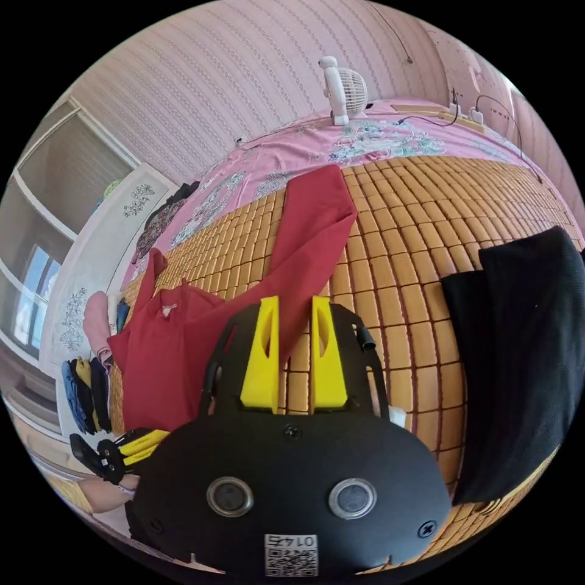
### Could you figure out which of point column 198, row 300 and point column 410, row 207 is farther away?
point column 198, row 300

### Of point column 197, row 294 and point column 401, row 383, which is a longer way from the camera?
point column 197, row 294

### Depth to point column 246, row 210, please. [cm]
roughly 34.9 cm

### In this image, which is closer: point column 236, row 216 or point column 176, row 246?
point column 236, row 216

